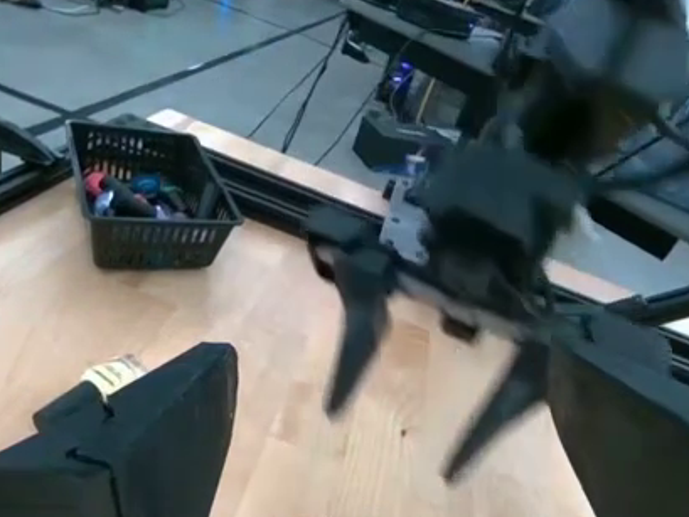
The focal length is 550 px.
Q1. Could you work out the distance between the surface at (314, 420) and the surface at (617, 229)?
A1. around 24.9in

Q2. camera to the surface at (314, 420) distance pls
A2. around 13.6in

Q3. How far off is the surface at (617, 229) from whoever took this picture?
A3. around 31.3in

Q4. the depth at the surface at (54, 197)?
A4. around 17.8in

Q5. Find the distance between the surface at (568, 280) and the camera.
A5. around 24.2in

Q6. Compare the depth of the surface at (475, 169) and the surface at (73, 133); which is closer to the camera?
A6. the surface at (475, 169)

Q7. What's the depth of the surface at (352, 128) in this frame?
A7. around 131.1in

